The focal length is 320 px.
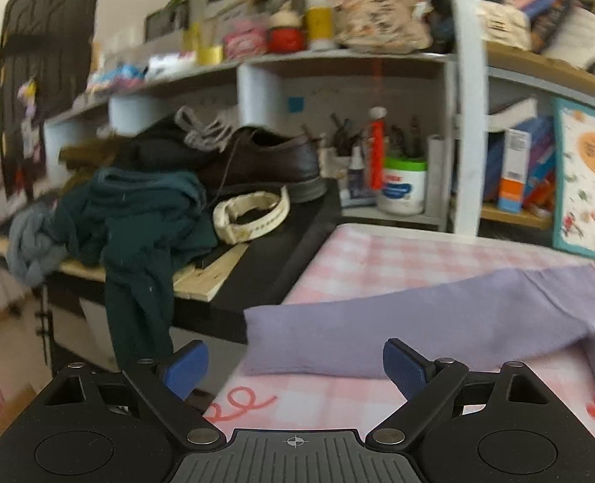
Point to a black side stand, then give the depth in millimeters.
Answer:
(278, 267), 314 millimeters

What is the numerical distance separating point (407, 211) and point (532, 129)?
0.31 meters

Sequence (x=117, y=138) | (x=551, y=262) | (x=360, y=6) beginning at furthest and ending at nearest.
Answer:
(x=117, y=138) → (x=360, y=6) → (x=551, y=262)

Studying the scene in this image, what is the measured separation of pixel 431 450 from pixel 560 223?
0.55m

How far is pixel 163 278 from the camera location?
282 mm

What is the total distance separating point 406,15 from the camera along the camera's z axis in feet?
1.24

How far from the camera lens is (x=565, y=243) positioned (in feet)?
1.30

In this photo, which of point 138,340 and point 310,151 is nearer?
point 138,340

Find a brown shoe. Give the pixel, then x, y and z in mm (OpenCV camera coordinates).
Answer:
(266, 165), at (-43, -104, 426)

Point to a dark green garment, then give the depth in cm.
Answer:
(138, 237), 27.7 cm

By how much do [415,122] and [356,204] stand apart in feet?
0.75

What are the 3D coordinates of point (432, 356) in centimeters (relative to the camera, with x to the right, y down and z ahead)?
(10.1, 8.4, 20.9)

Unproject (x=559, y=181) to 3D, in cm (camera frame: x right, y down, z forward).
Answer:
(45.4, -11.5, 40.5)

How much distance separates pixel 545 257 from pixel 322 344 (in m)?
0.40

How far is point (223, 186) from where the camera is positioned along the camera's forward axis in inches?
17.87

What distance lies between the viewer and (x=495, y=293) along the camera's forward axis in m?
0.27

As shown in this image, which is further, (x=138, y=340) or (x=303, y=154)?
(x=303, y=154)

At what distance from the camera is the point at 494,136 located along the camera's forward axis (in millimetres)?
467

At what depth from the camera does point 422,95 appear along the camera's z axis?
0.67m

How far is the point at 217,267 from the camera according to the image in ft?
1.09
